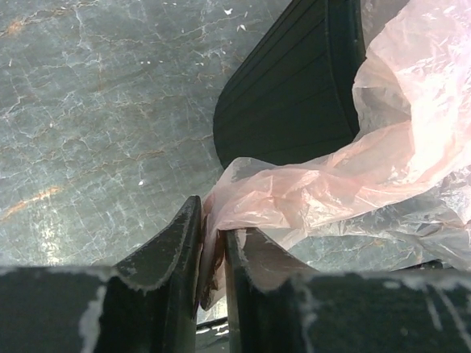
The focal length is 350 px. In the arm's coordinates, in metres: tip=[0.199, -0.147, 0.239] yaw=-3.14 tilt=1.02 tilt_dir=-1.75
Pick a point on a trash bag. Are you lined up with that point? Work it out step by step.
Trash bag: at (451, 72)
Spot straight below the gripper: (151, 202)
Offset right in the picture ~ 0.062 m
Offset up in the picture ~ 0.042 m
Picture right, in the arm's axes = (cos(yaw), sin(yaw)) = (cos(-3.14), sin(-3.14)) = (-1.000, -0.002)
Picture up, in the arm's axes = (-sin(yaw), cos(yaw)) = (0.002, -1.000)
Move = offset right * picture right + offset up * picture up = 0.062 * (-1.000, -0.002) + 0.042 * (0.002, -1.000) = (-0.062, -0.042) m
New position = tip + move = (0.199, -0.147) + (-0.062, -0.042) = (0.137, -0.189) m
Distance to move = sqrt((-0.062)**2 + (-0.042)**2) = 0.075 m
Lined up (within 0.02 m)? 0.075 >= 0.02, so no
